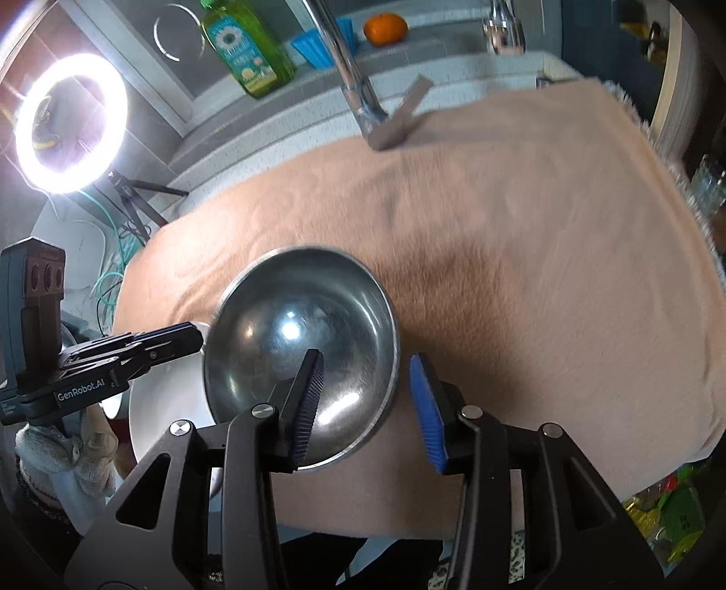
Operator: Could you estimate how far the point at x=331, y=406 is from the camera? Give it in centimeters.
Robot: 17.3 cm
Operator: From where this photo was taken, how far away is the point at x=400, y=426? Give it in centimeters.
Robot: 18.5 cm
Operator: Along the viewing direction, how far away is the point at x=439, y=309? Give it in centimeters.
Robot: 20.8 cm
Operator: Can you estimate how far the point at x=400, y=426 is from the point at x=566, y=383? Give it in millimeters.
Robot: 127 mm
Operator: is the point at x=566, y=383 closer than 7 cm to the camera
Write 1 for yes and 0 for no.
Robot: 0
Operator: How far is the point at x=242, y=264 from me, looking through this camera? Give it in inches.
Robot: 11.7 in
